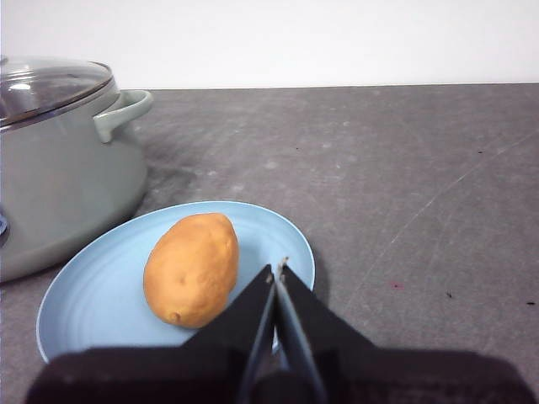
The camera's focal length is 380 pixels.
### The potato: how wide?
Around 6.4cm across.

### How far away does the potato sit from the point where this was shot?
Approximately 24.7cm.

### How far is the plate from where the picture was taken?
It's about 30.8cm away.

